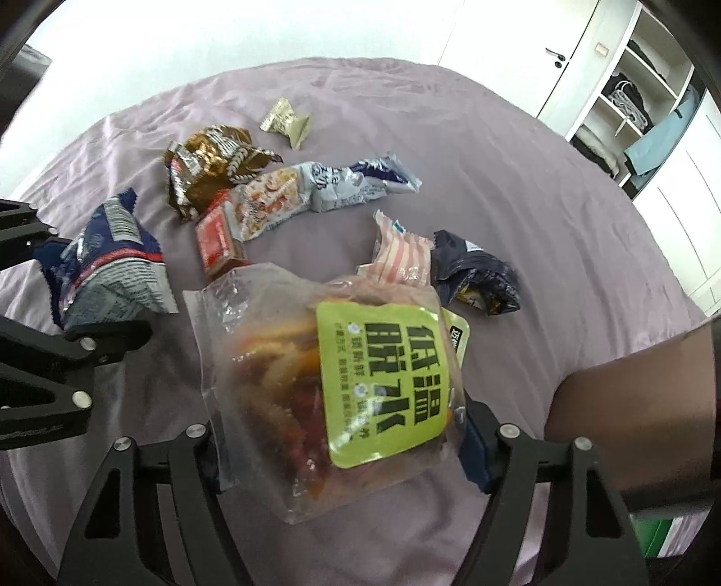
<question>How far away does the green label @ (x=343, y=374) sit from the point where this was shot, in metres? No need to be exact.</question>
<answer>That's 0.07 metres.</answer>
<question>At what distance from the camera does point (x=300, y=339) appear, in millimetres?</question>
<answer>Close to 75 millimetres.</answer>
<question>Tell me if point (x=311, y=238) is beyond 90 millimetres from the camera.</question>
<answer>Yes.</answer>
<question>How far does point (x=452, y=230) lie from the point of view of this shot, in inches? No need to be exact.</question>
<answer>About 8 inches from the camera.</answer>
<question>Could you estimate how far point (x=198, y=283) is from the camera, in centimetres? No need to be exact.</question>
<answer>Maybe 14 centimetres.</answer>
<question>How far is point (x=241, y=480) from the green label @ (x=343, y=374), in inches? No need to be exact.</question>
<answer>Around 2 inches.</answer>
